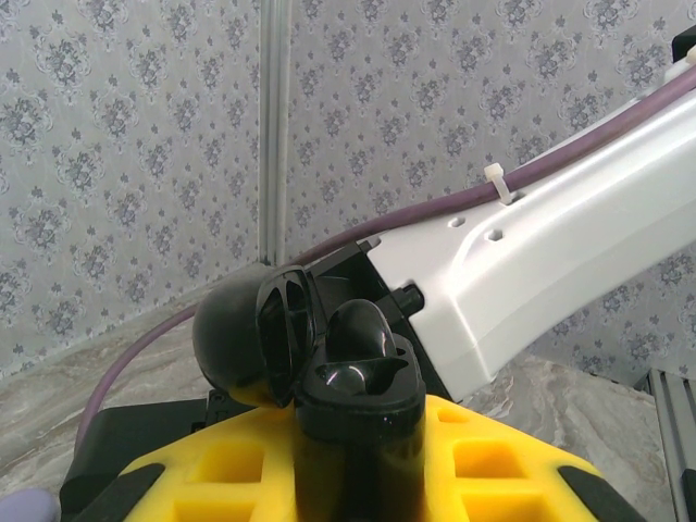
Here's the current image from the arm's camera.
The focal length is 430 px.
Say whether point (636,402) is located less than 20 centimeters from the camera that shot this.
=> Nope.
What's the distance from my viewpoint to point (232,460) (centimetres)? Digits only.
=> 6.7
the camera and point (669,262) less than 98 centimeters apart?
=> Yep.
